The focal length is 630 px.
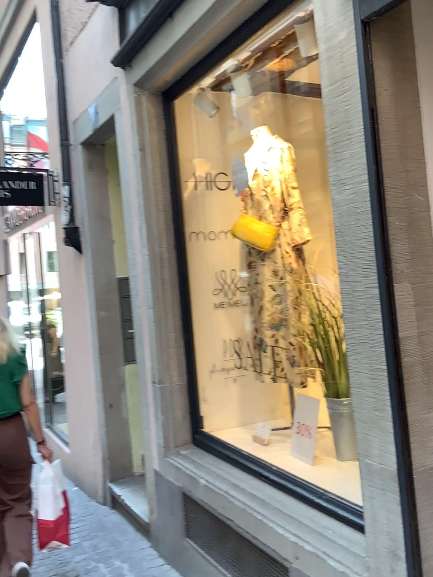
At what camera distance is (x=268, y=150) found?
11.0ft

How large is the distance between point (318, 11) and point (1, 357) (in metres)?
2.47

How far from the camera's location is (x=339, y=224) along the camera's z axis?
1.92 metres

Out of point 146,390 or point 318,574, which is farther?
point 146,390

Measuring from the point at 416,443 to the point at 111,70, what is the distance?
306 cm

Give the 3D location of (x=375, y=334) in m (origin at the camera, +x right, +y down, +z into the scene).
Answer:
(0.46, 0.13, 1.81)

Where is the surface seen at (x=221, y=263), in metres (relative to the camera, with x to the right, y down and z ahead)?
(0.03, -0.15, 3.78)

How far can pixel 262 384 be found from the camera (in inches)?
150

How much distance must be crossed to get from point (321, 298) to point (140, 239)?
1.13 meters

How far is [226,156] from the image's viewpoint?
3.72m

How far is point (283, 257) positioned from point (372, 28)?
1.64m

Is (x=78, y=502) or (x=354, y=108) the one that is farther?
(x=78, y=502)

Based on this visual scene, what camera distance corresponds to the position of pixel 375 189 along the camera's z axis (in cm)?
176

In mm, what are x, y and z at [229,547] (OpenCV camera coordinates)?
(63, 1182, 2958)

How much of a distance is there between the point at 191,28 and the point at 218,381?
78.5 inches

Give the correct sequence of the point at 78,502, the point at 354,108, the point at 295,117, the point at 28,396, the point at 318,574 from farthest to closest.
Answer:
1. the point at 78,502
2. the point at 295,117
3. the point at 28,396
4. the point at 318,574
5. the point at 354,108

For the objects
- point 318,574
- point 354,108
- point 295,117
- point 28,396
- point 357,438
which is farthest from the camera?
point 295,117

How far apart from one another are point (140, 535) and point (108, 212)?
7.54 ft

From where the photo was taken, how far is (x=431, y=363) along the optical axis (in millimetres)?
1841

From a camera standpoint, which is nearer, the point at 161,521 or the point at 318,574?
the point at 318,574

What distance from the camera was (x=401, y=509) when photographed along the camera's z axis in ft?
5.94

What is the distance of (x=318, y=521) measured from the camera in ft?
7.68

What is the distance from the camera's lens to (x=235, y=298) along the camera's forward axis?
151 inches
